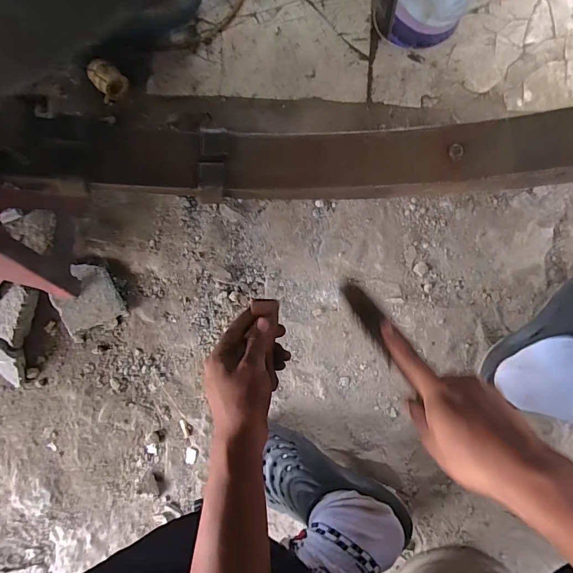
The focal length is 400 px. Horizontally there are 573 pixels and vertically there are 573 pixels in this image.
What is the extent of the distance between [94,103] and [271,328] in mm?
567

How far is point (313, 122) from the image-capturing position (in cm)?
67.6

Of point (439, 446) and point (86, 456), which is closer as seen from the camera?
point (439, 446)

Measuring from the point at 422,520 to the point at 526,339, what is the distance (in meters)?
0.309

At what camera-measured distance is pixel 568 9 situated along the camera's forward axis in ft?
2.207

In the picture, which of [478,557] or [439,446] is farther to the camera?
[478,557]

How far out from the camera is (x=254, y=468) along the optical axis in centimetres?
35.8

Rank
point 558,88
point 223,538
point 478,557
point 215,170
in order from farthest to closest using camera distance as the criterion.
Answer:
1. point 558,88
2. point 478,557
3. point 215,170
4. point 223,538

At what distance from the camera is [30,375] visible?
2.236 ft

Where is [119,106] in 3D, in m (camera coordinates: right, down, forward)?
(-0.301, -0.324, 0.714)

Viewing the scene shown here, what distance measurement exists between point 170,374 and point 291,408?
0.211m

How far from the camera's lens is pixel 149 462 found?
64.5 cm

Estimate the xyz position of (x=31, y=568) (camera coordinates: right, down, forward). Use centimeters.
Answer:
(-40.9, 45.1, 63.5)

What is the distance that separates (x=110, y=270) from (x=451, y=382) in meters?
0.569

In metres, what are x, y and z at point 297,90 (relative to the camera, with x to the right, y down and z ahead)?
(0.020, -0.341, 0.691)

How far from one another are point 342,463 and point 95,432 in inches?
16.04

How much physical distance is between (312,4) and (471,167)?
513mm

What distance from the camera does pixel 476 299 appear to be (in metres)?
0.616

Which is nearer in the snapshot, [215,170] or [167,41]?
[215,170]

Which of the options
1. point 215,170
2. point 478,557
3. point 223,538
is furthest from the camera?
point 478,557

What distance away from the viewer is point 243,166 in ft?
1.359

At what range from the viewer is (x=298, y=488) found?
0.530 meters

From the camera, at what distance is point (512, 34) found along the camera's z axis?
674 mm
